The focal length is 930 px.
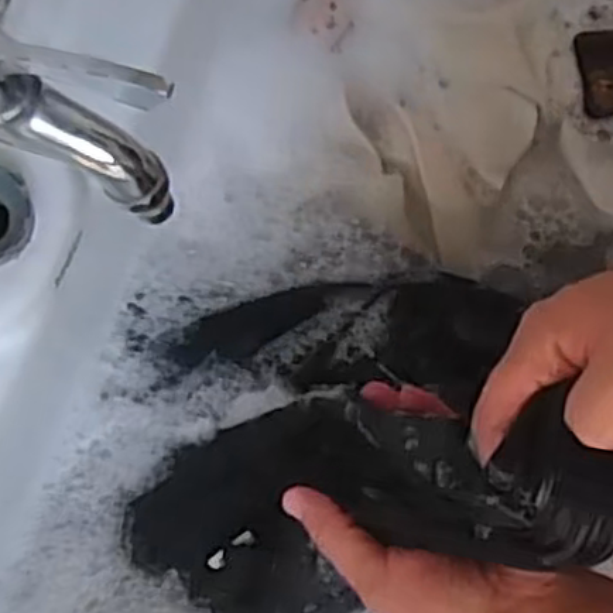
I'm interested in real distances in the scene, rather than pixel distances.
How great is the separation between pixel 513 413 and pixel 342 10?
0.368 m

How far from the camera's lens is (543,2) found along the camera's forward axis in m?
0.625

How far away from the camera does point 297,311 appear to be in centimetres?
57.3

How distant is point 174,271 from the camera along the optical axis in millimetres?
582

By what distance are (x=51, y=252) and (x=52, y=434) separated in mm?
149

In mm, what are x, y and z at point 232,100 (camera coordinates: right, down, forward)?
(-48, -134, 602)

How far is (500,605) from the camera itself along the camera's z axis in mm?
388

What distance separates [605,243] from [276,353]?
0.736 ft

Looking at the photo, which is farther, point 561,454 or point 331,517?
point 331,517

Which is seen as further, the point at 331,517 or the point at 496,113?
the point at 496,113

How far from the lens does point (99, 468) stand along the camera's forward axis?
575mm

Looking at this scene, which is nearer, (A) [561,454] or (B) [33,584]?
(A) [561,454]

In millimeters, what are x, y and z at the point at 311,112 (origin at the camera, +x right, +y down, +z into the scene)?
(4, -127, 603)

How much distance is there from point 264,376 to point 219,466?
0.059 metres

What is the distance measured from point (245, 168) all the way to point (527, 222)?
18.6cm

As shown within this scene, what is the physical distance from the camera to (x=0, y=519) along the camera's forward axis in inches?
22.07

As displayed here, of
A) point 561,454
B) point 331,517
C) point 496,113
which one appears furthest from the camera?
point 496,113

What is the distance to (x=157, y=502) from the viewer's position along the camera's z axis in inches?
21.91

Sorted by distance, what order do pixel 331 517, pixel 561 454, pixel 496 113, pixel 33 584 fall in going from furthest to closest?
1. pixel 496 113
2. pixel 33 584
3. pixel 331 517
4. pixel 561 454

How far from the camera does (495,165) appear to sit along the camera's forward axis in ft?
2.019

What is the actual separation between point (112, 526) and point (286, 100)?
286mm

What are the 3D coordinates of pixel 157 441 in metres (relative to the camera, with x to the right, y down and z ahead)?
(-0.090, 0.081, 0.574)

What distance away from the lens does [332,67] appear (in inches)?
23.99
